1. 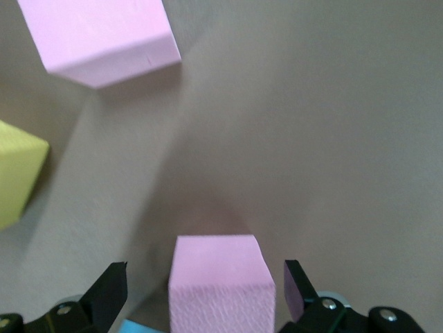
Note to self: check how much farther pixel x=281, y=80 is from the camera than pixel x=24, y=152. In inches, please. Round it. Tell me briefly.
Looks like 1 inch.
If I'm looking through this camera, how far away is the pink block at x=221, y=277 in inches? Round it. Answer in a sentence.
That's 6 inches.
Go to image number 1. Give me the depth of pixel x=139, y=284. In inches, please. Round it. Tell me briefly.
About 8 inches from the camera.
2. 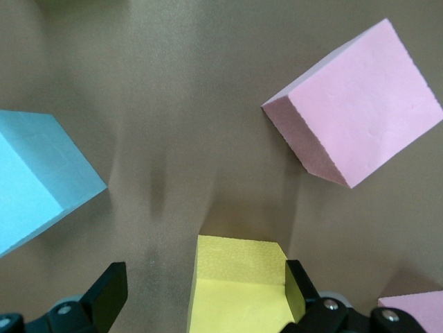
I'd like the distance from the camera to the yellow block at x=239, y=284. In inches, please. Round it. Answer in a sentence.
It's roughly 5 inches from the lens.
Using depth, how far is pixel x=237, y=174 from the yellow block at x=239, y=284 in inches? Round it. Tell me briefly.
Around 3 inches, point to point.
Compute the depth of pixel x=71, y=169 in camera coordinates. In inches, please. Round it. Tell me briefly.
Maybe 6 inches.
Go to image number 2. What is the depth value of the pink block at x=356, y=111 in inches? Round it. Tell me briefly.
Depth: 5 inches.
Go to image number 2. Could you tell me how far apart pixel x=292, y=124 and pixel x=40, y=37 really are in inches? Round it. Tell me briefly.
Somewhere around 7 inches.
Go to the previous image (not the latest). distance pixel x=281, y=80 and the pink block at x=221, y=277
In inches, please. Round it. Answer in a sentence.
I'd say 5 inches.
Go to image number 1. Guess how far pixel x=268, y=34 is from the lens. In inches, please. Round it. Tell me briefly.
Depth: 7 inches.
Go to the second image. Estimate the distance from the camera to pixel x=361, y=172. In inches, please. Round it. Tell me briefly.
Looks like 5 inches.
